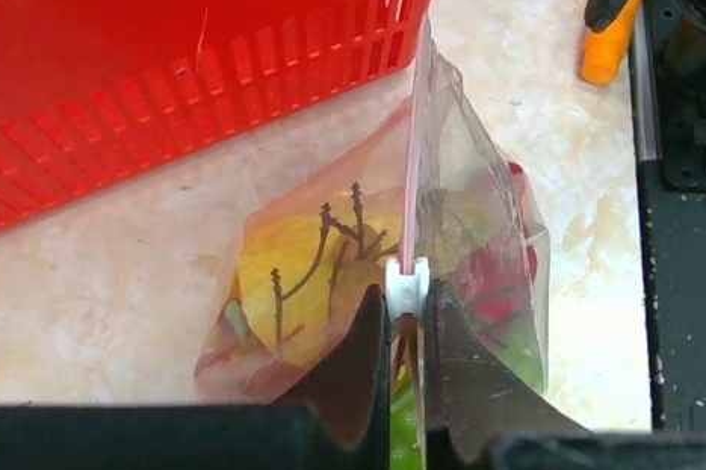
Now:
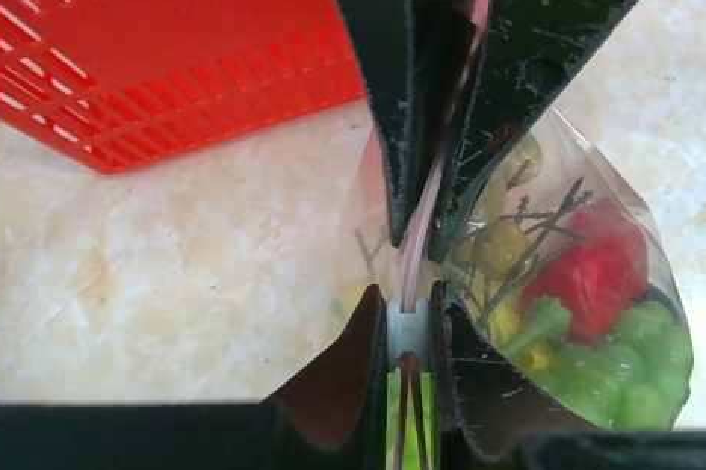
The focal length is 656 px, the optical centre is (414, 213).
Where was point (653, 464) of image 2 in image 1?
on the gripper
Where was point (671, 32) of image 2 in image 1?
[510, 56]
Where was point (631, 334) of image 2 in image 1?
hidden
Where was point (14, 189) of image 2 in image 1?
out of view
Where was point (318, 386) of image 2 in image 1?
on the gripper
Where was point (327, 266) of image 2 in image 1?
[171, 355]
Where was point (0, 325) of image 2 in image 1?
out of view
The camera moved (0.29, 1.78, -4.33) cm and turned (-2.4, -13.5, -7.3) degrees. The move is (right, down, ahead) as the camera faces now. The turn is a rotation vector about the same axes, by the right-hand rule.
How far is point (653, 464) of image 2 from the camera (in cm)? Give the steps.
Match in image 1: it moves with the camera, so can't triangulate
Estimated depth ≈ 3.8 cm
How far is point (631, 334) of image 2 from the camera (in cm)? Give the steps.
Match in image 1: hidden, so can't triangulate
Estimated depth ≈ 23.5 cm
